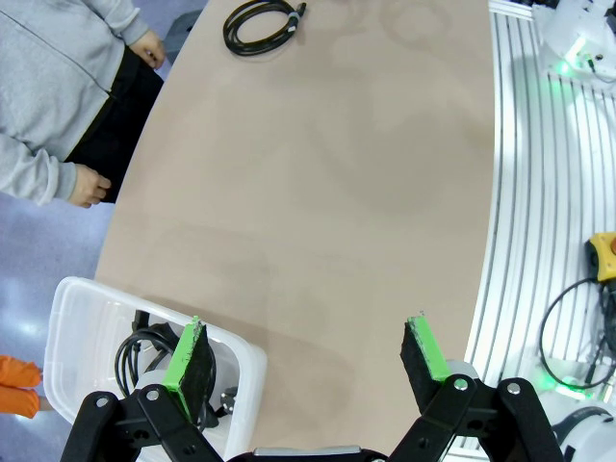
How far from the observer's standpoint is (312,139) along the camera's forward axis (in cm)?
49.8

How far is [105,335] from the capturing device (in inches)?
19.56

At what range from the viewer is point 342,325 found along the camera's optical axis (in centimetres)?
43.0

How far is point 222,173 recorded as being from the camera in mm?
522

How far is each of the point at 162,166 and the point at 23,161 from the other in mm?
315

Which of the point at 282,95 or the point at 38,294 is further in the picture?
the point at 38,294

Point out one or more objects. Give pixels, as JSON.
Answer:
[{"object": "clear plastic bin", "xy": [88, 308]}]

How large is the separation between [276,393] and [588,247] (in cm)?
58.8

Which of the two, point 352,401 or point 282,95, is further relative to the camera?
point 282,95

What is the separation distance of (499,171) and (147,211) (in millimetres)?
623

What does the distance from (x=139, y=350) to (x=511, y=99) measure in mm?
806

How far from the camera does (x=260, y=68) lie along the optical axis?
55.4 cm

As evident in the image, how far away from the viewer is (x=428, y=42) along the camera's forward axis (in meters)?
0.492

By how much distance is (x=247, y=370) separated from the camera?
336 mm

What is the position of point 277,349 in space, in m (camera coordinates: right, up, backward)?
(-0.038, -0.147, -0.442)

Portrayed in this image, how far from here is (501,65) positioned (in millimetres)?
603

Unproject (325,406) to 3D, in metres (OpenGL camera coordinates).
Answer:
(0.025, -0.215, -0.410)

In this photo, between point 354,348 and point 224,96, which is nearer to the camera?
point 354,348
